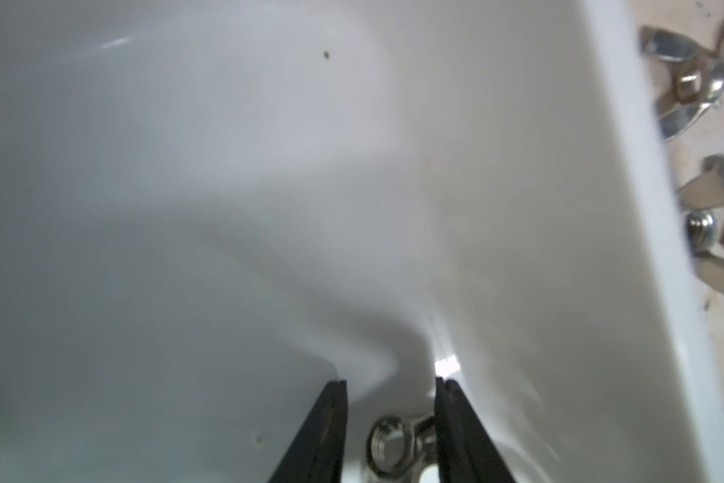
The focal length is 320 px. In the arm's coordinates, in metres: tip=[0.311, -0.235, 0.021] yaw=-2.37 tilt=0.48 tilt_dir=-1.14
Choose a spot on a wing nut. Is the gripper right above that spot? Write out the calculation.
Wing nut: pixel (393, 450)
Spot straight below the gripper: (397, 388)
Offset right in the picture ≈ -0.002 m
Offset up in the picture ≈ -0.013 m
Picture right, in the arm's axes = (cos(yaw), sin(yaw)) = (cos(-2.37), sin(-2.37)) = (-0.717, -0.697)
Picture up, in the arm's axes = (-sin(yaw), cos(yaw)) = (0.697, -0.717)
Move = offset right × picture right + offset up × picture up = -0.002 × (-0.717, -0.697) + (-0.013) × (0.697, -0.717) = (-0.008, 0.011) m
Target = tip + move = (0.311, -0.235) + (-0.008, 0.011) = (0.303, -0.224) m
Length of the move = √((-0.008)² + 0.011²) = 0.014 m
Lined up (within 0.02 m)? 0.014 < 0.02, so yes
